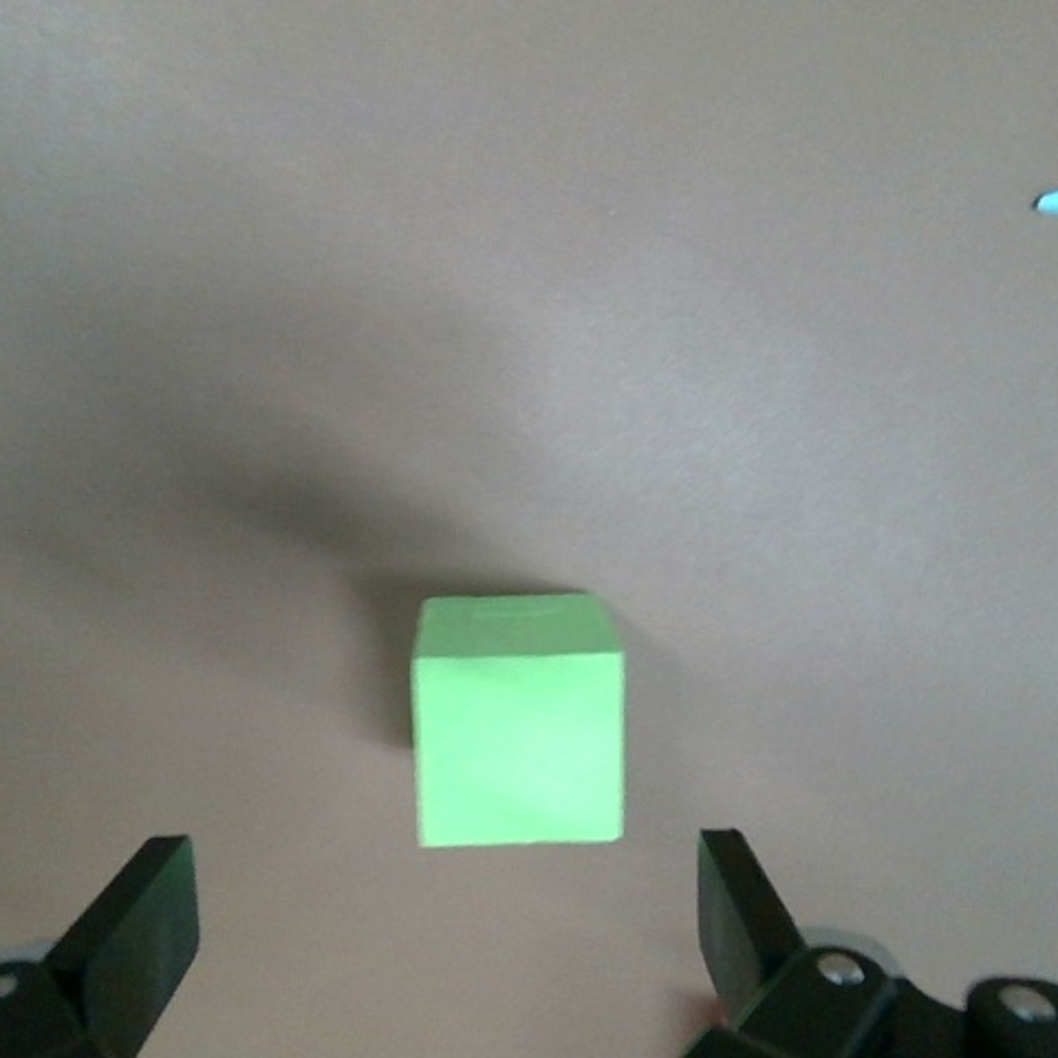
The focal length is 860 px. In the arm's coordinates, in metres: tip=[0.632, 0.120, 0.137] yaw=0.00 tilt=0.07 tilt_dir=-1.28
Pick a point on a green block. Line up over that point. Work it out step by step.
Green block: pixel (519, 719)
Going straight down, the gripper lands at: (459, 685)
Error right in the image ≈ 0.017 m
Error up in the image ≈ -0.011 m
Image right, in the arm's axes = (cos(yaw), sin(yaw)) = (cos(0.00), sin(0.00)) = (1.000, 0.000)
Image up, in the arm's axes = (-sin(yaw), cos(yaw)) = (0.000, 1.000)
Move = error right · image right + error up · image up = 0.017 · (1.000, 0.000) + (-0.011) · (0.000, 1.000) = (0.017, -0.011) m
New position = tip + move = (0.632, 0.120) + (0.017, -0.011) = (0.649, 0.109) m
Length of the move = √(0.017² + (-0.011)²) = 0.02025 m
Lined up before the move (within 0.02 m)? 0.02025 ≥ 0.02, so no
